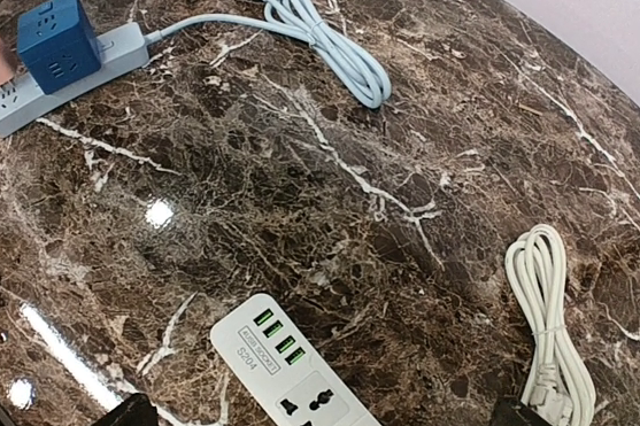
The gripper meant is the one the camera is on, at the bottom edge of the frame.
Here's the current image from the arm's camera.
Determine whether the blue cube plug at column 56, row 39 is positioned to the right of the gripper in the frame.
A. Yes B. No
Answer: B
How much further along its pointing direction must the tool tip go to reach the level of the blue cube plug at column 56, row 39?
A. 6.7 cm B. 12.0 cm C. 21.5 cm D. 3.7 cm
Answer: C
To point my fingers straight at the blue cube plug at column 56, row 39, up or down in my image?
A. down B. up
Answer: B
